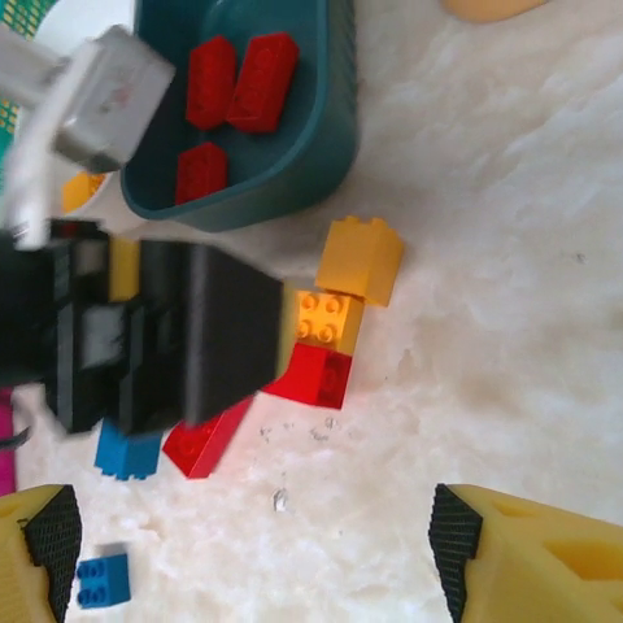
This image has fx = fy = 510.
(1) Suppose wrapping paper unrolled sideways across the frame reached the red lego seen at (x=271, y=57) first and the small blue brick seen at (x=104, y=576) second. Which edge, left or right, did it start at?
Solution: Right.
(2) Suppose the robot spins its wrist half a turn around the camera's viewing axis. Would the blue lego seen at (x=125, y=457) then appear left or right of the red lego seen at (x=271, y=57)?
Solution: Right.
